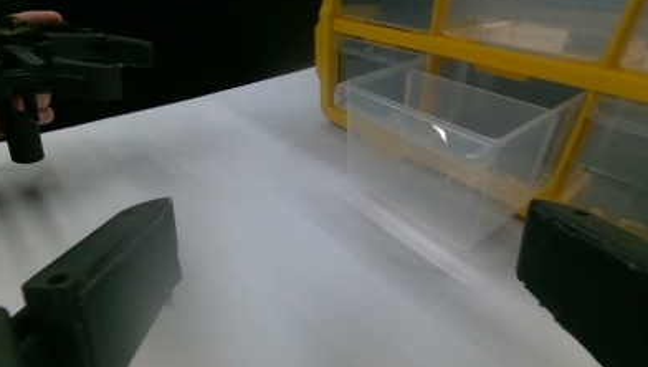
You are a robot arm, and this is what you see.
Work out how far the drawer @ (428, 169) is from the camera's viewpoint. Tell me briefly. The estimated depth of the drawer @ (428, 169) from the camera is 223 mm.
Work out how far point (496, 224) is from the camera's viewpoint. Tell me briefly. The estimated depth of point (496, 224) from the camera is 241 mm.
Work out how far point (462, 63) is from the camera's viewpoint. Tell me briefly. The estimated depth of point (462, 63) from the camera is 288 mm.
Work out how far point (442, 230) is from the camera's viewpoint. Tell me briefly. The estimated depth of point (442, 230) from the camera is 239 mm.
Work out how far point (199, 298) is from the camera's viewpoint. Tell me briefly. The estimated depth of point (199, 298) from the camera is 225 mm.
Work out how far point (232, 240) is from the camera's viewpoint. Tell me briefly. The estimated depth of point (232, 240) from the camera is 269 mm.
